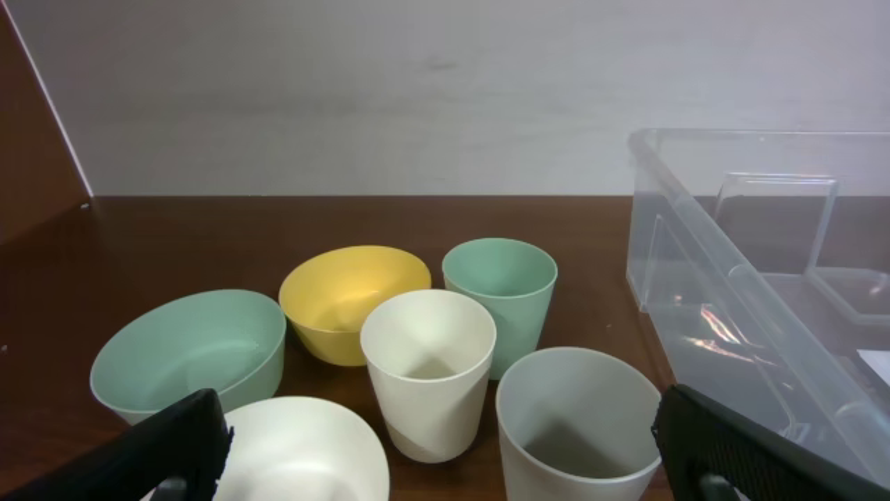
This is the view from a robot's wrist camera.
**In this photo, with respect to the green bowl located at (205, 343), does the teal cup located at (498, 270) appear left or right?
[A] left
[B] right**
B

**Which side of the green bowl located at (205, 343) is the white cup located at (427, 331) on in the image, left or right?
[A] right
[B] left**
A

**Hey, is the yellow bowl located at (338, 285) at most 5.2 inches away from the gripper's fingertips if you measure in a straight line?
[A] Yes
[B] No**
B

